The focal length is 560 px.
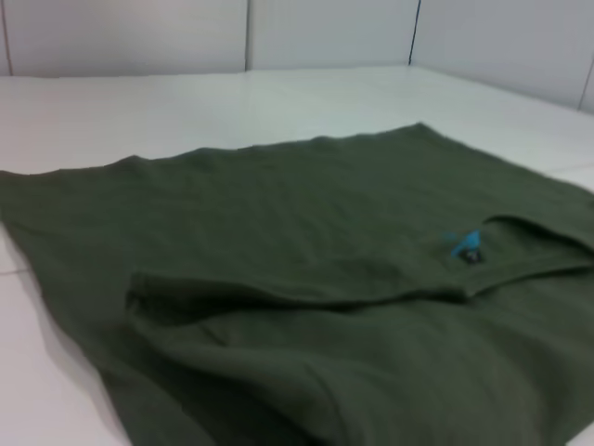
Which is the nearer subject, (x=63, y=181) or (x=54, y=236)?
(x=54, y=236)

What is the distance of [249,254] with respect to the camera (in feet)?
1.32

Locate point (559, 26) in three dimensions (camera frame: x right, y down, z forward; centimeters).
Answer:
(45.0, -33.7, 95.8)

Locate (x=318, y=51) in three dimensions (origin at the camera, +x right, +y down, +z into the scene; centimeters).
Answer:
(5.4, -34.6, 111.6)

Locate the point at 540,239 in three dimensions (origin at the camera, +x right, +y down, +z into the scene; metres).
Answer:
(0.198, 0.010, 0.454)

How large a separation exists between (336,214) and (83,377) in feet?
0.85

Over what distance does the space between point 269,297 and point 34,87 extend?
2.129 ft

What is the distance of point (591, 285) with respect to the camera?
1.304 ft

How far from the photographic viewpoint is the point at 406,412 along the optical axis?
24.7 cm

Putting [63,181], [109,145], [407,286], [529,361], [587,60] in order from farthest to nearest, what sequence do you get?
[587,60] > [109,145] > [63,181] > [407,286] > [529,361]

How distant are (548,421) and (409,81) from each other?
891mm

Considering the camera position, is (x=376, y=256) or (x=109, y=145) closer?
(x=376, y=256)

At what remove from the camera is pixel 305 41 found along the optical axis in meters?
1.09

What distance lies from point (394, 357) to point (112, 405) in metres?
0.14

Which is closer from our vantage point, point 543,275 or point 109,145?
point 543,275

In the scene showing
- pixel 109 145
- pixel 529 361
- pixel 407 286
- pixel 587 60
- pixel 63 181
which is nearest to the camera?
pixel 529 361

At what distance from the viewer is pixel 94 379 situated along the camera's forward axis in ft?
0.91

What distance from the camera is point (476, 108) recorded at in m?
0.91

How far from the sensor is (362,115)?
0.82 metres

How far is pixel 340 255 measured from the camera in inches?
16.17

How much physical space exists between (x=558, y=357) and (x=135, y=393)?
227 millimetres

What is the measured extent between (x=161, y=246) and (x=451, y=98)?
70.4cm

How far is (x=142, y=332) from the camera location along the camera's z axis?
0.979ft
